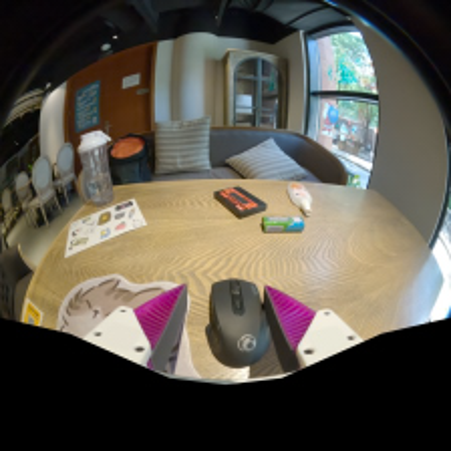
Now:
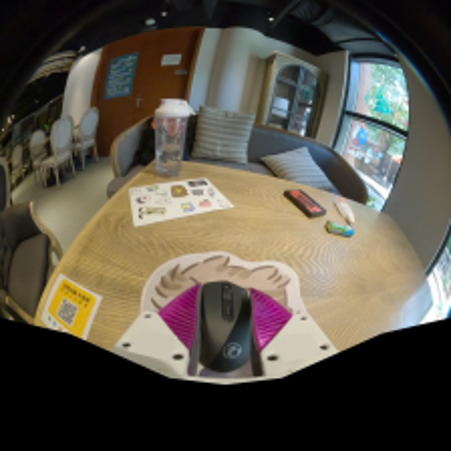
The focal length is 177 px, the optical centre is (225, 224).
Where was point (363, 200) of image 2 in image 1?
[343, 180]
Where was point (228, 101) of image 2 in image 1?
[191, 110]
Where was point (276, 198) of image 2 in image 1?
[203, 203]
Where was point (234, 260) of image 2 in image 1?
[123, 283]
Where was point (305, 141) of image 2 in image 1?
[270, 133]
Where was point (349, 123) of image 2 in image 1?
[317, 104]
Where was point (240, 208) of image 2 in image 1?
[153, 224]
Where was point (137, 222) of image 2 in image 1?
[67, 253]
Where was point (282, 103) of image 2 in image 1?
[245, 100]
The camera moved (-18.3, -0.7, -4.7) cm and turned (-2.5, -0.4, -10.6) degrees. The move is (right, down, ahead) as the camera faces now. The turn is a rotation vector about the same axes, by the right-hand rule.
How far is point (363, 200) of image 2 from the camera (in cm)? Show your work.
Same point in image 1: (343, 180)
Lens distortion: too large to triangulate
Estimated depth ≈ 100.1 cm
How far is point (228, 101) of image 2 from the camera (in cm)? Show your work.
Same point in image 1: (191, 110)
Lens distortion: too large to triangulate
Estimated depth ≈ 208.9 cm
